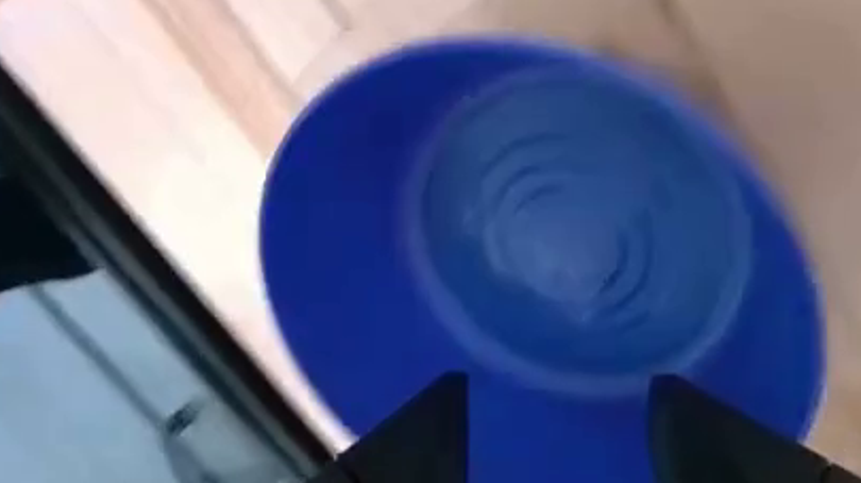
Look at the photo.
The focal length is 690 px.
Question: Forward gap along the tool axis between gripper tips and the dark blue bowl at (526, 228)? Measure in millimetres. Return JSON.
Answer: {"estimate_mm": 67}

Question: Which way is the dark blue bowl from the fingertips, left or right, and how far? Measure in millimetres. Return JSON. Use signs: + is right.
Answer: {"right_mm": -5}

